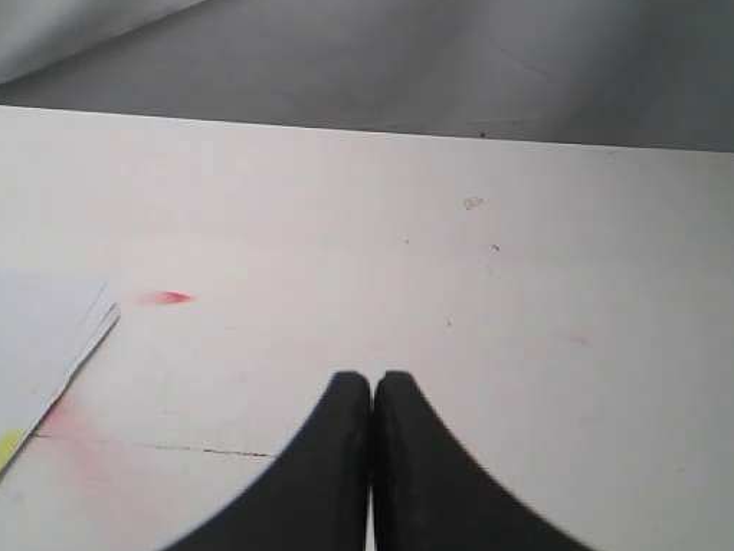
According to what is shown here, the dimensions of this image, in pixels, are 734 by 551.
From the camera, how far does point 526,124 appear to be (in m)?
0.909

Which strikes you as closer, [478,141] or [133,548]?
[133,548]

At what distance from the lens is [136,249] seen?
48.2 cm

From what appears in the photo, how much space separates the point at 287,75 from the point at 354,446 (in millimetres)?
863

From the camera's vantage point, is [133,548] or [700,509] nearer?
[133,548]

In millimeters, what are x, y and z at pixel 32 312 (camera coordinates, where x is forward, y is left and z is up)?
(417, 196, -22)

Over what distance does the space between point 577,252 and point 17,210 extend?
0.405 metres

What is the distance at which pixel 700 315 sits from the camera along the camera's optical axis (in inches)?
17.66

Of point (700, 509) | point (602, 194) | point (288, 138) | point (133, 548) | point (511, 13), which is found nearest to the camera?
point (133, 548)

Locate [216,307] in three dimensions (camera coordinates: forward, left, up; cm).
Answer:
(43.3, 9.2, -1.9)

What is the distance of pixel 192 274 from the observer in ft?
1.512

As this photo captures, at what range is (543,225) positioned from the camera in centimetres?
53.5

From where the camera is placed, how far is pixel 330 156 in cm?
62.2

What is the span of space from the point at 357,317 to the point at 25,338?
0.188 m

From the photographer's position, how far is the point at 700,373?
0.403m

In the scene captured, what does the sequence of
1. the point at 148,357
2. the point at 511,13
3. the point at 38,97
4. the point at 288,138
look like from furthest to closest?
1. the point at 38,97
2. the point at 511,13
3. the point at 288,138
4. the point at 148,357

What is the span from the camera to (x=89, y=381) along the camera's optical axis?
37.5 centimetres

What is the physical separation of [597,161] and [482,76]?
0.293 meters

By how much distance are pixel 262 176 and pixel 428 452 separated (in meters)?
0.513

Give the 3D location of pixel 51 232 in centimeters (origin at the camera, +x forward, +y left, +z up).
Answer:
(49.6, 22.0, 3.0)

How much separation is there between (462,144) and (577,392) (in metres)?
0.327

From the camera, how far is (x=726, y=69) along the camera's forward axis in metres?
0.843
